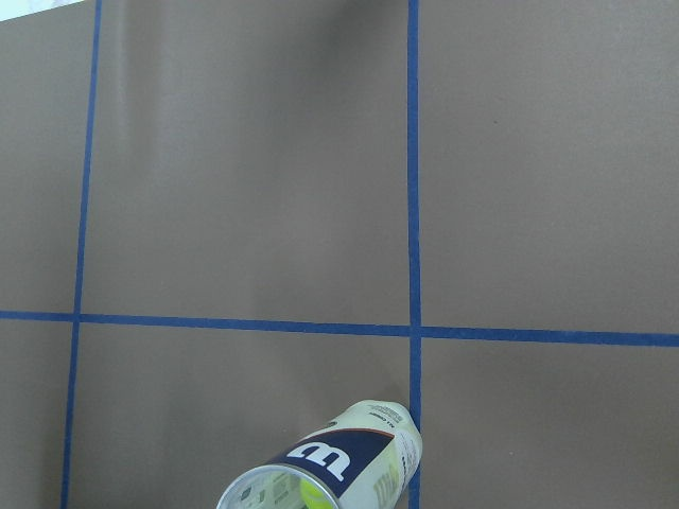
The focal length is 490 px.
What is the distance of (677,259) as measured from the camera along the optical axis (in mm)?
379

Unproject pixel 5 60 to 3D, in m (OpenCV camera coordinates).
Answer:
(-0.449, -0.258, 0.654)

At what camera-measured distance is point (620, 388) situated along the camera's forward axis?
38.4 centimetres

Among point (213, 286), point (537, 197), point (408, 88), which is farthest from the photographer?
point (213, 286)

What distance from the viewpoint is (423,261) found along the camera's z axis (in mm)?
444

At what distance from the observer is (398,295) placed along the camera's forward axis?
449 millimetres

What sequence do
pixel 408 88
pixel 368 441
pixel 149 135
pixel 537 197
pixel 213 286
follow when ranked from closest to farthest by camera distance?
pixel 368 441 < pixel 537 197 < pixel 408 88 < pixel 213 286 < pixel 149 135

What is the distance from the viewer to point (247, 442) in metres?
0.48

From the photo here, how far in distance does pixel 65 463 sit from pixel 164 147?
14.90 inches

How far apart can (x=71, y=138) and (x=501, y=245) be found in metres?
0.52

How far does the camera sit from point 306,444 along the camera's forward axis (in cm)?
29.3

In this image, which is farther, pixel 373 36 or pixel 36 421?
pixel 36 421

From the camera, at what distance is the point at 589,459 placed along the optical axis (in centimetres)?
38.6

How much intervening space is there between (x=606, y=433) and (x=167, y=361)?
1.378 ft

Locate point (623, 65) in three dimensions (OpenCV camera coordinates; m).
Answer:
(0.235, -0.156, 0.404)

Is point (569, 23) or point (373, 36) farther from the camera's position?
point (373, 36)

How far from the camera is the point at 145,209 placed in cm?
55.3

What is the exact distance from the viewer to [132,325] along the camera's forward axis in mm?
545

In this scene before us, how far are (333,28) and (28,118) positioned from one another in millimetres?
422

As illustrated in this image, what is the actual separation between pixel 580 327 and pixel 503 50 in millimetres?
250

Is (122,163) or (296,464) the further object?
(122,163)

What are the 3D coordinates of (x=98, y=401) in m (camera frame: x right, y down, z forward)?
(-0.272, 0.168, 0.550)

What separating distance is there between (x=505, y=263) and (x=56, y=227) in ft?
1.70
